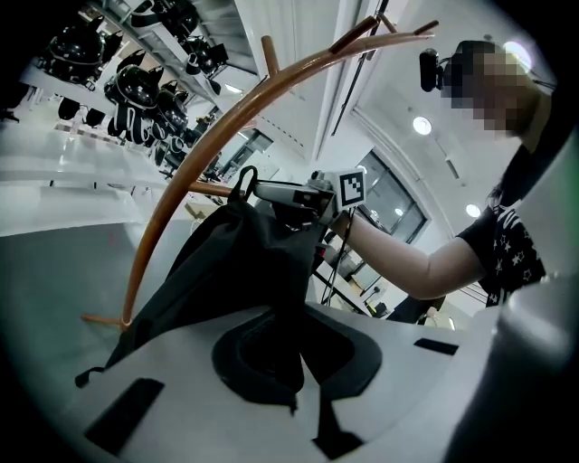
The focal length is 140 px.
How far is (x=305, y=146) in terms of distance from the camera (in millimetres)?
3363

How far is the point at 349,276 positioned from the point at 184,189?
5.04m

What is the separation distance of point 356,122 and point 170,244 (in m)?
5.73

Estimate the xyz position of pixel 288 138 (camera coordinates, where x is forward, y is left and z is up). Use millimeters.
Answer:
(3754, 46, 2973)

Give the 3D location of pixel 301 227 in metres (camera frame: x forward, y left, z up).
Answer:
(0.259, -0.023, 0.012)

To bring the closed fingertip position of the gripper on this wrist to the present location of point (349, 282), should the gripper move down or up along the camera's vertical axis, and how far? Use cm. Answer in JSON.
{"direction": "down", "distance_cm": 159.4}

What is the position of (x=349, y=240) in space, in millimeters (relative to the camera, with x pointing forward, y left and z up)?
(286, -132, -16)

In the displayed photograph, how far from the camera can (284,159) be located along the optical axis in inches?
154.70

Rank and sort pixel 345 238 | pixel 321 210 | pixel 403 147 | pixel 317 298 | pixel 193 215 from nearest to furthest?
pixel 321 210, pixel 345 238, pixel 193 215, pixel 317 298, pixel 403 147

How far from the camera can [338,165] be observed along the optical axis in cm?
385.0

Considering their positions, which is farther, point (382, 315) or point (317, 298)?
point (382, 315)

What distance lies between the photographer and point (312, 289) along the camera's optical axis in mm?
2724

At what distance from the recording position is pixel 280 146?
12.765 feet

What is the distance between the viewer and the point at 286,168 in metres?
3.95

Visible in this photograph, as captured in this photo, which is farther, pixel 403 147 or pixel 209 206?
pixel 403 147

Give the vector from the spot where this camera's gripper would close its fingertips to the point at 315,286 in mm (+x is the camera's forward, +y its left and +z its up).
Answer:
(2892, -585, -1167)

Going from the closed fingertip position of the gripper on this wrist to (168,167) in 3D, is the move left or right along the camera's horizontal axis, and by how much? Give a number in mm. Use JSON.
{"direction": "left", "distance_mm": 2381}

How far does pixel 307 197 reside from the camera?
22.2 cm

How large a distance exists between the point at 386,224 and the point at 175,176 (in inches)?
215.13

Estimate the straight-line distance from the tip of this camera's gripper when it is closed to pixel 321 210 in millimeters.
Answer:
161

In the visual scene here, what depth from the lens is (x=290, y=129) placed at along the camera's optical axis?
3234mm

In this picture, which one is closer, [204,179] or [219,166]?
[204,179]

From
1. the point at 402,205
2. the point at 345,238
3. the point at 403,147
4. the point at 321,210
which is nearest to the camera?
the point at 321,210

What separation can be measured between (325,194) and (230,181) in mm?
4099

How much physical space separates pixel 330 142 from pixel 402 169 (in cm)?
268.3

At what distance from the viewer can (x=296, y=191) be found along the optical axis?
8.43 inches

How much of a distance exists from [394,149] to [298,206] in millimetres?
5361
